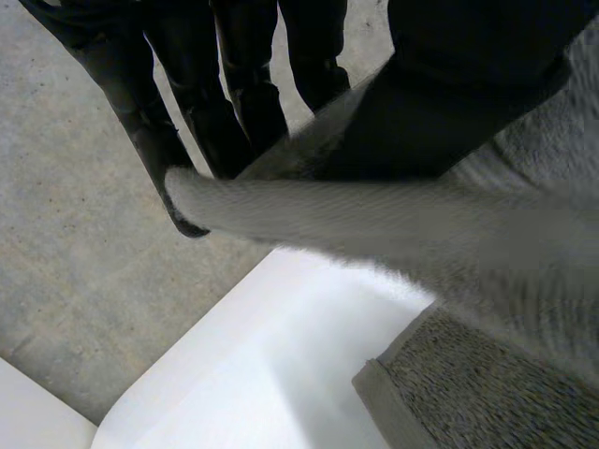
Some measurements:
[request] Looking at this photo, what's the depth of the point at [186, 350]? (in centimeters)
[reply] 45.7
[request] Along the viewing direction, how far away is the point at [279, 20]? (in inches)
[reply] 20.1
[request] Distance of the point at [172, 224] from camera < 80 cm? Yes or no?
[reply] yes
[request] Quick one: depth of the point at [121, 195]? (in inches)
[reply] 18.5
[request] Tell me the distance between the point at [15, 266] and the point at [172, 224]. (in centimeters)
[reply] 19.0
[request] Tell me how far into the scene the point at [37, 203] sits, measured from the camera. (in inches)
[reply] 17.5
